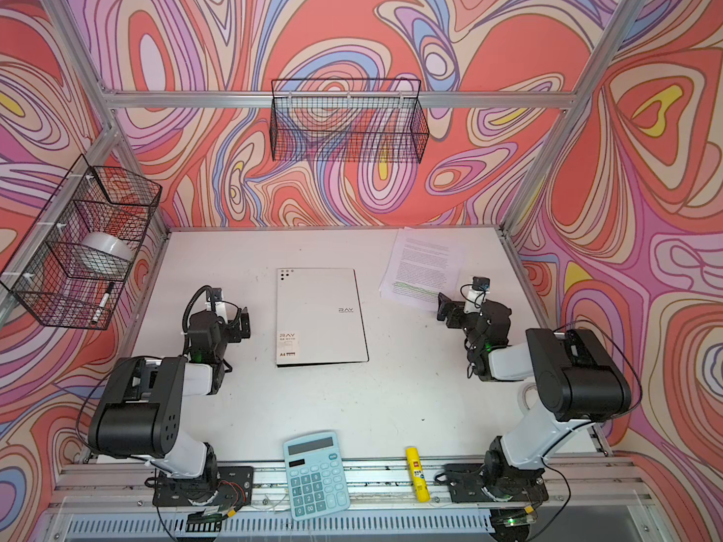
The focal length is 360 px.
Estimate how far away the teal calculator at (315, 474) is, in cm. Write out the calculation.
Opposite edges: (287, 479), (343, 470)
Physical size ≈ 11.9 cm
Size in the image = √((343 - 287)² + (479 - 470)²) = 57 px
Distance from the camera = focal length × physical size / size in the image = 360 × 11.9 / 57 = 75.2 cm
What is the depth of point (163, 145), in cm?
102.9
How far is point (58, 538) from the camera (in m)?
0.690
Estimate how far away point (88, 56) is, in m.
0.839
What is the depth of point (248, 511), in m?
0.723
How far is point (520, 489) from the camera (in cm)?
69.2
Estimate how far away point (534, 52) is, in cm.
86.4
